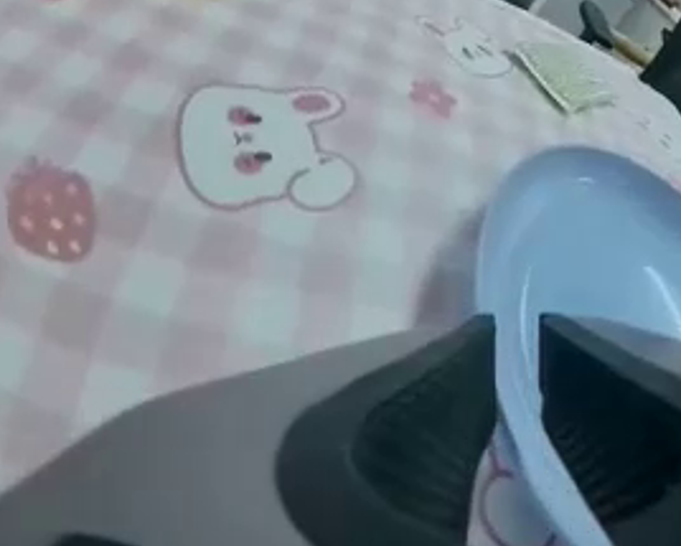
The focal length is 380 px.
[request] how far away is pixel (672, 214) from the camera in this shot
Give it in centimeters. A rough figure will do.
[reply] 20 cm
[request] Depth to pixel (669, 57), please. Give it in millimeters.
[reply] 434 mm
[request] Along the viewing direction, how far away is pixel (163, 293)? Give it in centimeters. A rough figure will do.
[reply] 14 cm
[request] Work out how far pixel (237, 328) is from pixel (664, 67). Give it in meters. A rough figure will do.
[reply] 0.78 m
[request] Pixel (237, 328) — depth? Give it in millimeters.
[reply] 146 mm
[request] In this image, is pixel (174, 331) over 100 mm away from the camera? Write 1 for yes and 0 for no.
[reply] 1
